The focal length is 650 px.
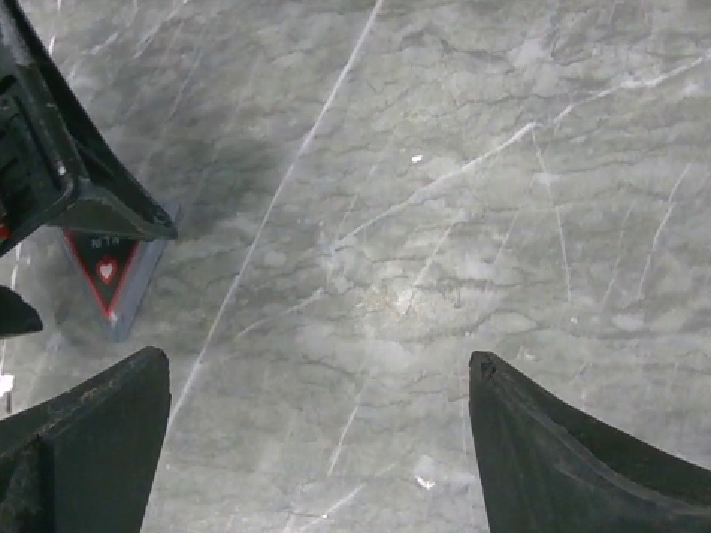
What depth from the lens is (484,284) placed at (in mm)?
248

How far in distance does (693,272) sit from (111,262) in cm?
24.3

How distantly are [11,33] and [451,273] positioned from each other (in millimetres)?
179

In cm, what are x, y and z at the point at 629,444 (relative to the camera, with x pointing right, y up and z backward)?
(3.8, -2.5, -9.0)

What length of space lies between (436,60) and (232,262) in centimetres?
12.2

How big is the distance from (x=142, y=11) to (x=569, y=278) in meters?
0.245

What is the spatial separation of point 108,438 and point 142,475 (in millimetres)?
22

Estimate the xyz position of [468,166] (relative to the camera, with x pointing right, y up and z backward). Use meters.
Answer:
(0.044, 0.039, -0.256)

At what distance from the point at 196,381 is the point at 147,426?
0.524 ft

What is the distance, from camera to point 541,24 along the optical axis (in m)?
0.254

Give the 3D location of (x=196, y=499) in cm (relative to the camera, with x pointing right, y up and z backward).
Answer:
(-7.0, -10.2, -27.9)

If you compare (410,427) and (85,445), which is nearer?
(85,445)

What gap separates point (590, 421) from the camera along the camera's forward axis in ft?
0.326

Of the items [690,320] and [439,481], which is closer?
[690,320]

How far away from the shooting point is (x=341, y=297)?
26.8 centimetres

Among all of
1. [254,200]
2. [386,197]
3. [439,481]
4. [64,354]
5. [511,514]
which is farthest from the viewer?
[64,354]

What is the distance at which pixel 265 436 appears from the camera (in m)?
0.272

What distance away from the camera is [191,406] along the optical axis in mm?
286

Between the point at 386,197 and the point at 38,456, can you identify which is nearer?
the point at 38,456

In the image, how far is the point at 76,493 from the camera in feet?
0.320

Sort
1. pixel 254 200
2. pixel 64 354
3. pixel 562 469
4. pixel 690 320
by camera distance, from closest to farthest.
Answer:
pixel 562 469 → pixel 690 320 → pixel 254 200 → pixel 64 354

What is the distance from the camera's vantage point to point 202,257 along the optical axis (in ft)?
0.966

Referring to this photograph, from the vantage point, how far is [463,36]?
0.866ft
